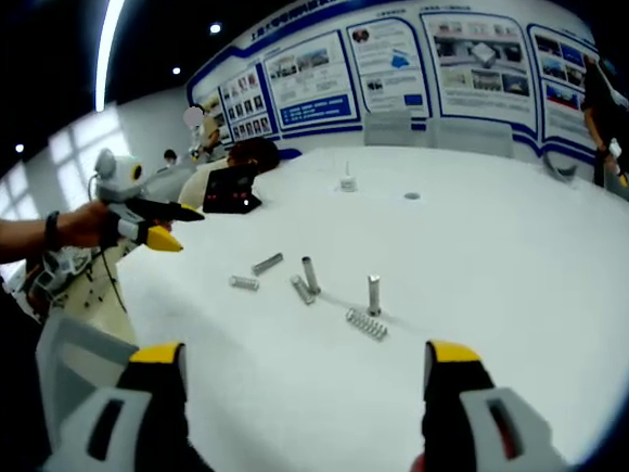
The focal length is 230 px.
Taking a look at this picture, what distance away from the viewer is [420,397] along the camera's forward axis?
154mm

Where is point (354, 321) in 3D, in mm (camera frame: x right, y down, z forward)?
(47, 100, 251)

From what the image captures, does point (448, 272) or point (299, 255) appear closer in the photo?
point (448, 272)

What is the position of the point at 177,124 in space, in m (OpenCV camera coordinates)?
(-2.715, -2.253, 3.553)

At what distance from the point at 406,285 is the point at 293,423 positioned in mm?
215

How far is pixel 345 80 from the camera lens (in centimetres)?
193.6

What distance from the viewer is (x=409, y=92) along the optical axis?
1.656 metres

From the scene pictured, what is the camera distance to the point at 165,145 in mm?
3470

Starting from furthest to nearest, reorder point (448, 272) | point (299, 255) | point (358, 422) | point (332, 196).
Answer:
point (332, 196) > point (299, 255) > point (448, 272) > point (358, 422)

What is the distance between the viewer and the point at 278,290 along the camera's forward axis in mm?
325

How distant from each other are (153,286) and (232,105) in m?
3.545

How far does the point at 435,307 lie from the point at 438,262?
8.9 centimetres

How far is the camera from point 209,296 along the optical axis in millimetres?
337

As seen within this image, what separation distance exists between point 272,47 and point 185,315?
3.073m

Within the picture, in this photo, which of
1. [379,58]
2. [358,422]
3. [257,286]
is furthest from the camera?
[379,58]

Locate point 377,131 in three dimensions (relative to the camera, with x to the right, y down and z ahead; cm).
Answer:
(57.3, -93.1, 183.8)

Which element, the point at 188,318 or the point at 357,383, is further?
the point at 188,318

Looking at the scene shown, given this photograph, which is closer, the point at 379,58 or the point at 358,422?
the point at 358,422

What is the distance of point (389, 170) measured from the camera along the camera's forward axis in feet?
2.272

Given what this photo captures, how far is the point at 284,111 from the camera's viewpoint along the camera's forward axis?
2.587 m

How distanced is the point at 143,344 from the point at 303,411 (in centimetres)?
27.4

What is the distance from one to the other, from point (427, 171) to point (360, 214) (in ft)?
1.109

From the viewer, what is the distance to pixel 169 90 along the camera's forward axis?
3191 millimetres
